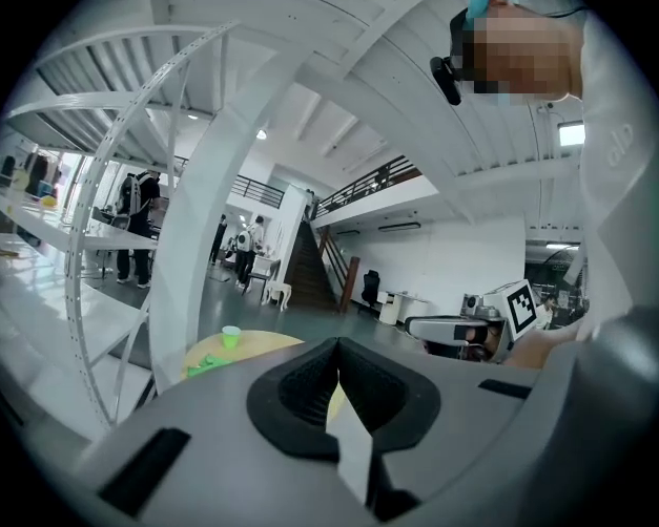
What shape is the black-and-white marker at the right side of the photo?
The marker is square, with a blocky pattern inside it.
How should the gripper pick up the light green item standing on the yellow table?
Grip it gently around its sides so it doesn't get crushed or tipped over.
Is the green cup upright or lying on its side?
The green cup is standing upright.
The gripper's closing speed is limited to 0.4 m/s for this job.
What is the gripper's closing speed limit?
0.4 m/s
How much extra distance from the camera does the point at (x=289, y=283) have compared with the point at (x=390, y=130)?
155 cm
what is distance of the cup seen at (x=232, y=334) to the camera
57 cm
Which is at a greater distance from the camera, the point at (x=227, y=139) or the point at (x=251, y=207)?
the point at (x=251, y=207)
